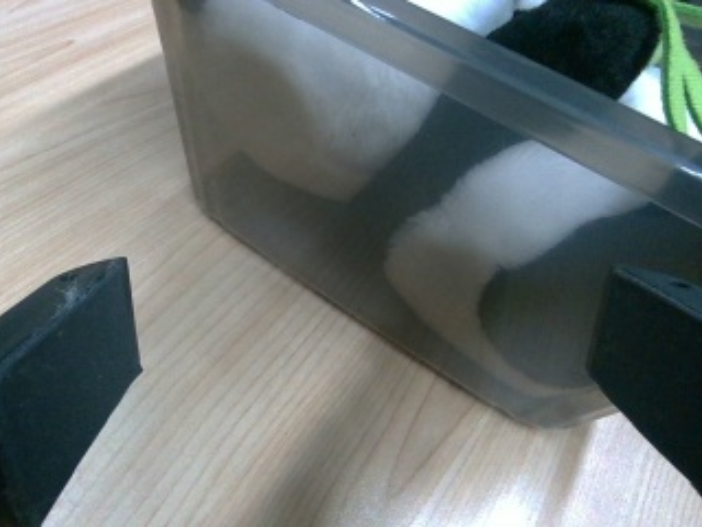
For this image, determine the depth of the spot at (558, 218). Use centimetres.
11.5 centimetres
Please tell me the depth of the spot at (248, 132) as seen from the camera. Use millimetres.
156 millimetres
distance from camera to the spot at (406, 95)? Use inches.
4.5 inches
